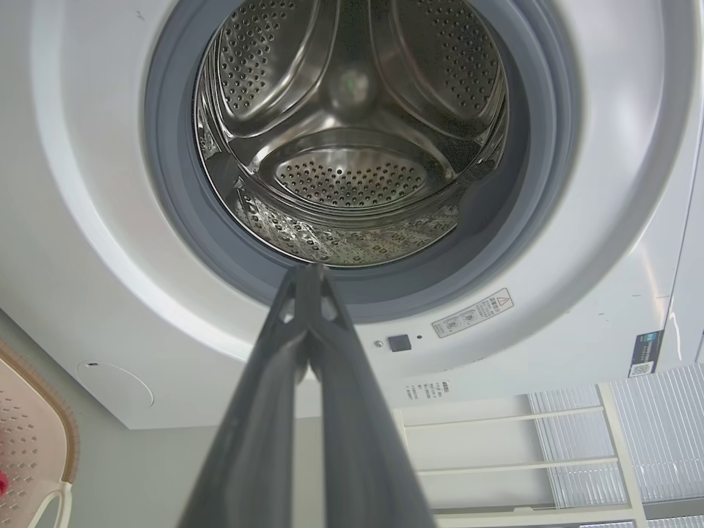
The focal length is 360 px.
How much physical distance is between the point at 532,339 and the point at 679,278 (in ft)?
0.428

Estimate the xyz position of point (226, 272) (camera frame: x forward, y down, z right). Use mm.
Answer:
(364, 9, -129)

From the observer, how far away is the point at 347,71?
0.596m

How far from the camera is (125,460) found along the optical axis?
0.553 m

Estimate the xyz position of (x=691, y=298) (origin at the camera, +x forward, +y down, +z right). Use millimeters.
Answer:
(343, 31, 304)

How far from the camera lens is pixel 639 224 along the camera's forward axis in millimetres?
303

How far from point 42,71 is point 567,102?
393 millimetres

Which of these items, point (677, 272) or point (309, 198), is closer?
point (677, 272)

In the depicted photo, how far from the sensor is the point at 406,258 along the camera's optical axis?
42.5 cm

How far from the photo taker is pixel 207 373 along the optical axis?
43.6 cm

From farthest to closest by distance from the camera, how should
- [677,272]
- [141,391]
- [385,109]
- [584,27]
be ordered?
[385,109] → [141,391] → [677,272] → [584,27]

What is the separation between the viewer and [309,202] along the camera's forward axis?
74.1cm

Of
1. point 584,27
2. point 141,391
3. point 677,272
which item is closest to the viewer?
point 584,27

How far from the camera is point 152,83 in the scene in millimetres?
262

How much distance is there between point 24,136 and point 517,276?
0.452 m

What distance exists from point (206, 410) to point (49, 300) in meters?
0.243

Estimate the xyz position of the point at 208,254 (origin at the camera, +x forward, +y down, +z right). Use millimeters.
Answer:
(353, -10, -145)

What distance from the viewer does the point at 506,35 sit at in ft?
0.794

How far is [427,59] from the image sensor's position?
58.2cm

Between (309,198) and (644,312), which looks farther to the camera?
(309,198)

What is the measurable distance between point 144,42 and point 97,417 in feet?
1.794

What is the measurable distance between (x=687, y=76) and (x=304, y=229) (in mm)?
561

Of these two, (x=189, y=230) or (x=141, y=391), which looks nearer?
(x=189, y=230)
